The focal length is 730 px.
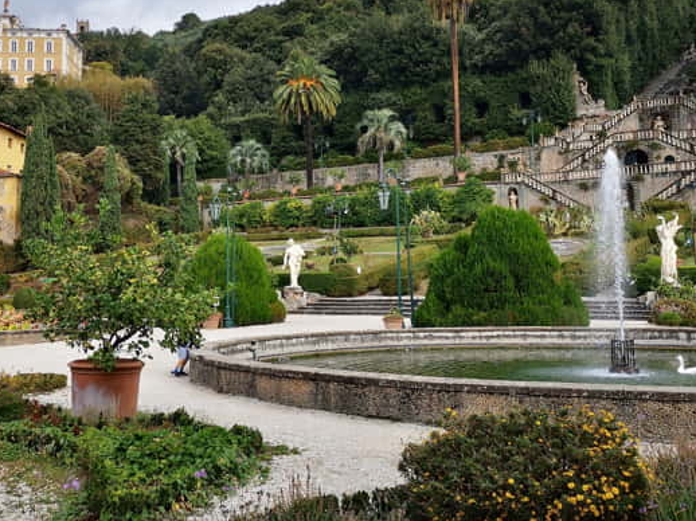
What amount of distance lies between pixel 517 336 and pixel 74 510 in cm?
1052

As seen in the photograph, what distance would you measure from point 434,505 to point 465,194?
134 feet

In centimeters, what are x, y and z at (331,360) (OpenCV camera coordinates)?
(-31, 178, 1328)

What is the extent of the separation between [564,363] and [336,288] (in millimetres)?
17518

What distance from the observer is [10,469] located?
6578 mm

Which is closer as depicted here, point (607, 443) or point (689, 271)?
point (607, 443)

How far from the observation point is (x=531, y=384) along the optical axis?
7789mm

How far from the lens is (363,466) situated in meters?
6.48

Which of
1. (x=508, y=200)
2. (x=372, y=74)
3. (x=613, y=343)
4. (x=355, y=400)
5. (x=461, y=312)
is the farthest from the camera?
(x=372, y=74)

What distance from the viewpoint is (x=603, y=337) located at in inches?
568

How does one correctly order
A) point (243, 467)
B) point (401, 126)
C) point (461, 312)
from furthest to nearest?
1. point (401, 126)
2. point (461, 312)
3. point (243, 467)

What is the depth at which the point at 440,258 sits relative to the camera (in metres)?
16.5

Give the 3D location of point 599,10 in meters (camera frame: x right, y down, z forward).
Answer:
(20.73, -20.65, 59.88)

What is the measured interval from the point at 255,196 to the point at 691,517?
53417mm

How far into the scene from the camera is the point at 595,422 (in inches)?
170

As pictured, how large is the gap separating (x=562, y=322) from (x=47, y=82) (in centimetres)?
6187

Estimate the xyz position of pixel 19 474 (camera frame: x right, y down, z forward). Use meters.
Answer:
(-2.87, 1.86, 6.41)

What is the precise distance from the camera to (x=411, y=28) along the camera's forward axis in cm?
6728

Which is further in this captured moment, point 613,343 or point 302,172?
point 302,172

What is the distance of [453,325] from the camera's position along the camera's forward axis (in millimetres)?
15712

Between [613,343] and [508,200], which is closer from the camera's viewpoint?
[613,343]

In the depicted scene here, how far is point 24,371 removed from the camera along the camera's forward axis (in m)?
13.5

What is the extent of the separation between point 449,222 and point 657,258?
62.1 ft
